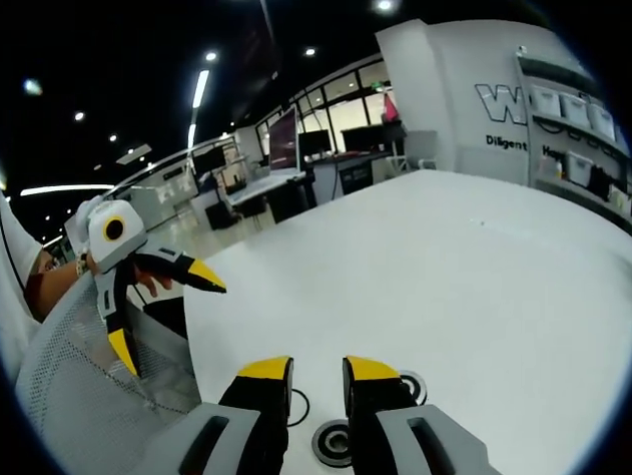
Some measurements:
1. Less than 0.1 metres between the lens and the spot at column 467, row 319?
no
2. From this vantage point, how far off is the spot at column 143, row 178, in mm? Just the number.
3967
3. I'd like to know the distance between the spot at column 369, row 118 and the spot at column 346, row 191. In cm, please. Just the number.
191.3
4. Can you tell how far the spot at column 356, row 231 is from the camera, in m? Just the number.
0.460
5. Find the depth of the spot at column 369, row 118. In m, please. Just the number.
3.137
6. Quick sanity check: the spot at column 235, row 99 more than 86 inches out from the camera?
yes
